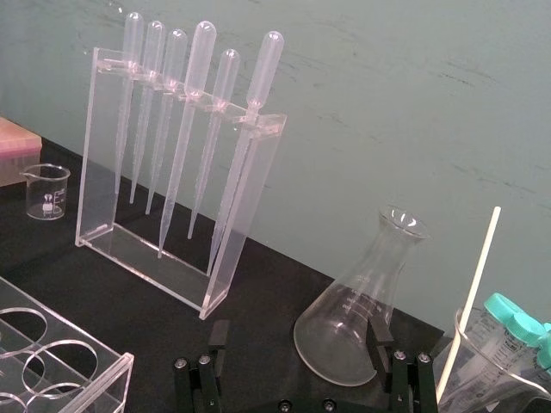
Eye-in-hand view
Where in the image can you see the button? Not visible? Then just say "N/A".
N/A

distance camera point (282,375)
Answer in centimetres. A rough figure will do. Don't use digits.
Twenty-eight centimetres

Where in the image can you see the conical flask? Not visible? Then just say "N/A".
(344,318)

